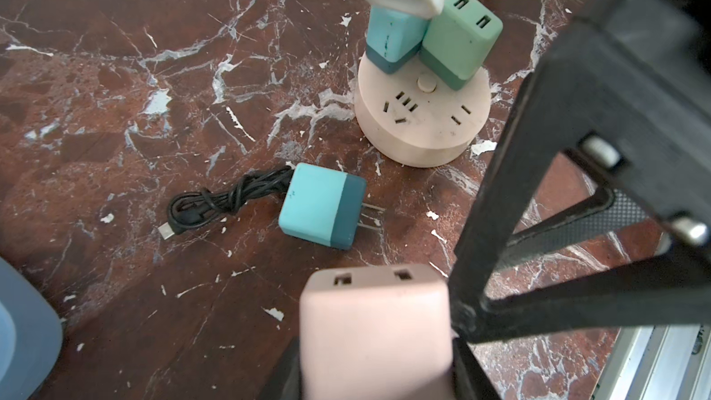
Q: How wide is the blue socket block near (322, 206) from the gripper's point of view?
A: 0.044 m
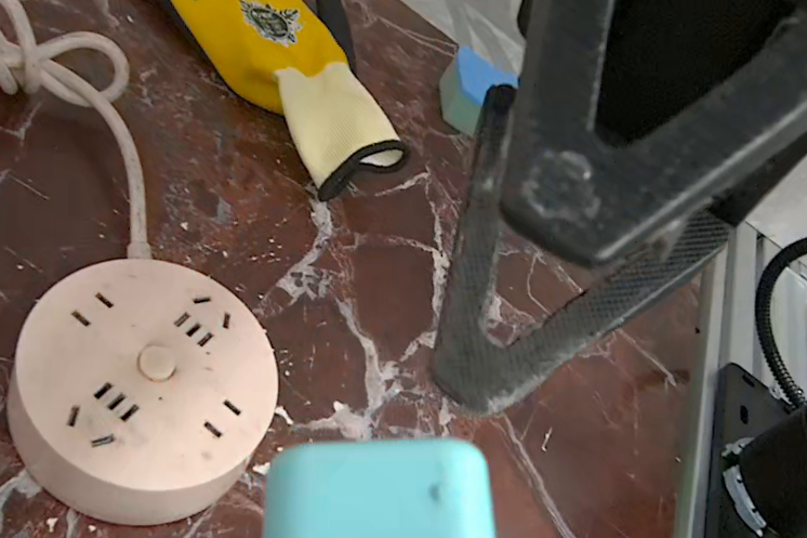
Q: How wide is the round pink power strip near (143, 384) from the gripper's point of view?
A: 0.096 m
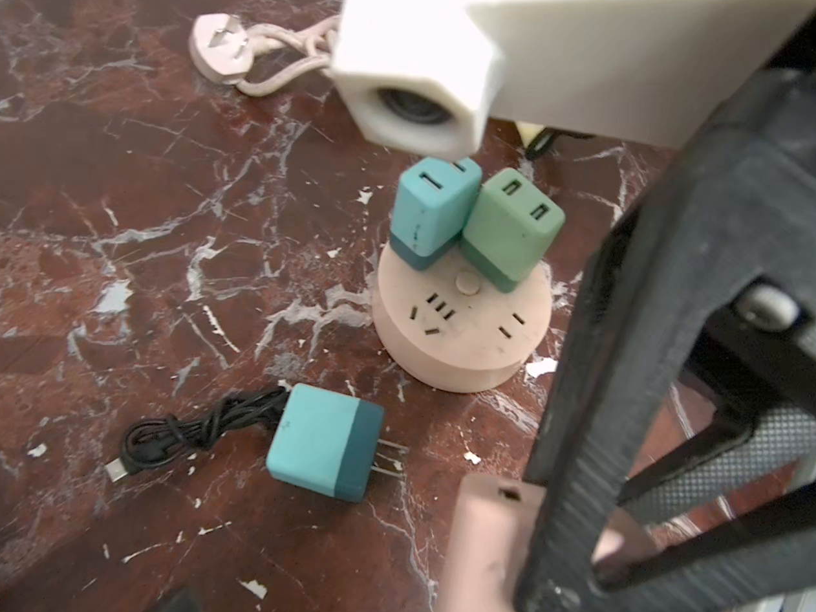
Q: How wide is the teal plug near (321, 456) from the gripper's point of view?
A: 0.044 m
